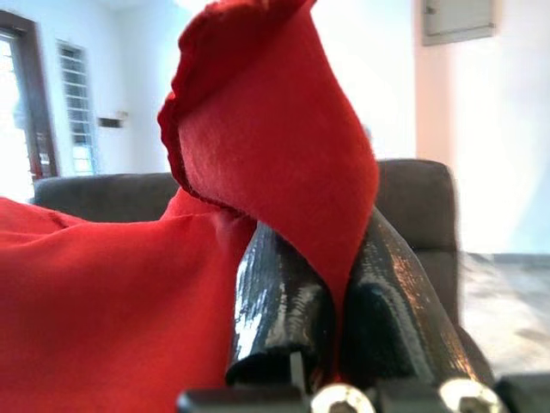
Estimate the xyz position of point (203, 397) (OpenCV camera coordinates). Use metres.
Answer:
(-0.011, 0.031, 0.053)

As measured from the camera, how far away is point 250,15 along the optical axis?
7.5cm

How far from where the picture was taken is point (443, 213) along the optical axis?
2.645 ft

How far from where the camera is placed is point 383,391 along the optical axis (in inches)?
2.25

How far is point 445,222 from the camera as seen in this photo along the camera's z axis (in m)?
0.809

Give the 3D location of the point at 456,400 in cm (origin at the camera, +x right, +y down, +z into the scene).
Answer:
(2.8, 3.1, 5.2)

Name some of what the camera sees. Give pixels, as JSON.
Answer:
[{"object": "red cloth", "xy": [275, 145]}]

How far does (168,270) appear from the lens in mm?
86

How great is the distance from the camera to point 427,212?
809 millimetres

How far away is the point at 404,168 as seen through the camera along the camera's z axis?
2.680ft

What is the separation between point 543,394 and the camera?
0.169ft
